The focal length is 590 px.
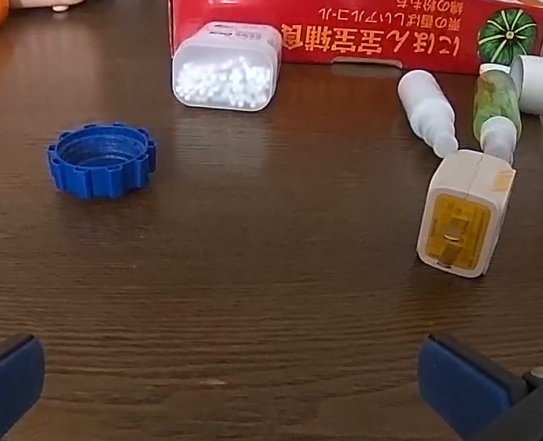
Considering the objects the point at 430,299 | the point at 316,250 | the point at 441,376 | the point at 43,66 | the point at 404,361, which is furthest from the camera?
the point at 43,66

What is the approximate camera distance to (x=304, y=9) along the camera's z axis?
0.438 metres

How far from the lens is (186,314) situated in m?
0.214

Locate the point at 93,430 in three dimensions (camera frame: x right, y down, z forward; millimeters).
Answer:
(-53, 65, 166)

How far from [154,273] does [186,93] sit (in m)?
0.168

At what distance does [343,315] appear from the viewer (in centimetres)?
21.9

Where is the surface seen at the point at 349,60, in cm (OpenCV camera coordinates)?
(6.5, -13.0, 47.0)

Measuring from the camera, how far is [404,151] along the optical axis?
1.120ft

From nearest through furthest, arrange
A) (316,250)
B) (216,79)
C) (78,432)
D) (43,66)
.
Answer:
(78,432)
(316,250)
(216,79)
(43,66)

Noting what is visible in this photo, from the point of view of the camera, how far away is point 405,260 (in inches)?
9.85

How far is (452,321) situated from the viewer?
0.716 feet

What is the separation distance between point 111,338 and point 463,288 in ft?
0.466

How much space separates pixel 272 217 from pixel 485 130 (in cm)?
14.4

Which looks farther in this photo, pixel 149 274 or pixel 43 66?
pixel 43 66

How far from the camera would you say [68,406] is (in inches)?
6.77

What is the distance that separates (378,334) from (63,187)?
16.1cm

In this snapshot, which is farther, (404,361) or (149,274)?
(149,274)

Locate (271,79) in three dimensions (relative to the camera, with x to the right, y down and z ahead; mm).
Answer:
(0, -89, 364)

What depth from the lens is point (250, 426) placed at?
17.3 cm

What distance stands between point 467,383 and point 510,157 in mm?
228

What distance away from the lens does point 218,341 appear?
8.02 inches

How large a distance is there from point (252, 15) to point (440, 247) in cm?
27.5

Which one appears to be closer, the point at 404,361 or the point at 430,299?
the point at 404,361
